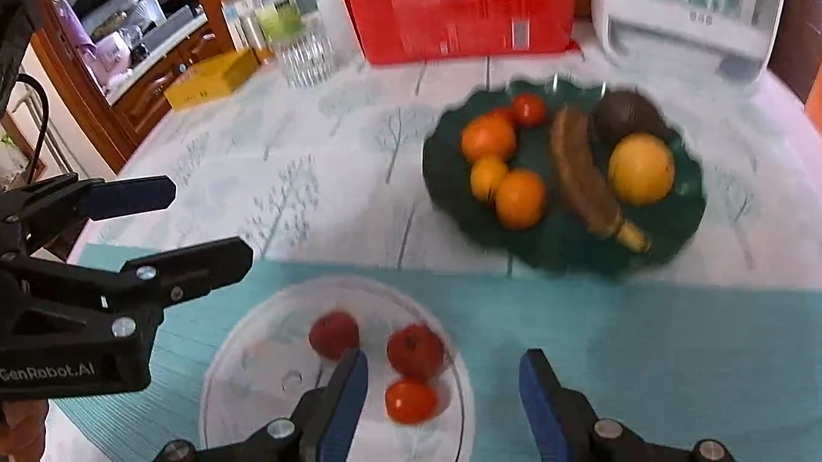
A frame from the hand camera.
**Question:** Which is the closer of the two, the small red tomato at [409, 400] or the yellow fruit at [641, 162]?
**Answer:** The small red tomato.

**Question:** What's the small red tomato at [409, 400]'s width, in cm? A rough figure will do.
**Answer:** About 3 cm.

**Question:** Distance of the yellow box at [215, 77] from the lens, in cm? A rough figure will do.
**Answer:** About 48 cm.

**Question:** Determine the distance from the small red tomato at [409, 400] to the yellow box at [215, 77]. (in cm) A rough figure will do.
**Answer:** About 61 cm.

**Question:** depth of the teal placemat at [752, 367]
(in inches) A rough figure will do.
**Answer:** About 7 in.

